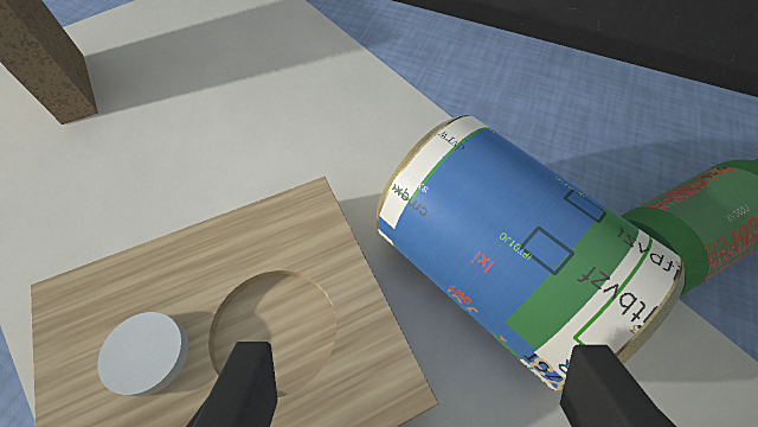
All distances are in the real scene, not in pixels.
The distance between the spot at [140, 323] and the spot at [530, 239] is 159mm.
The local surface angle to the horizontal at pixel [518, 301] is 56 degrees.
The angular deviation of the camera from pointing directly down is 30 degrees.
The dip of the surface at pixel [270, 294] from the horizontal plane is 0 degrees.
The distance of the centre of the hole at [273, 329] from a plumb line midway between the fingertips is 60mm.
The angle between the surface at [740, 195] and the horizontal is 3 degrees.
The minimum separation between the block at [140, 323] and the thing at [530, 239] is 11mm.
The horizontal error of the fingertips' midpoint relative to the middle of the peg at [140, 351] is 105mm.
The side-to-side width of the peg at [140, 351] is 31mm.
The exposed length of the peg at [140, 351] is 8mm.
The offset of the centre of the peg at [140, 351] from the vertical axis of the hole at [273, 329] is 51mm.
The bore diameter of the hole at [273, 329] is 54mm.
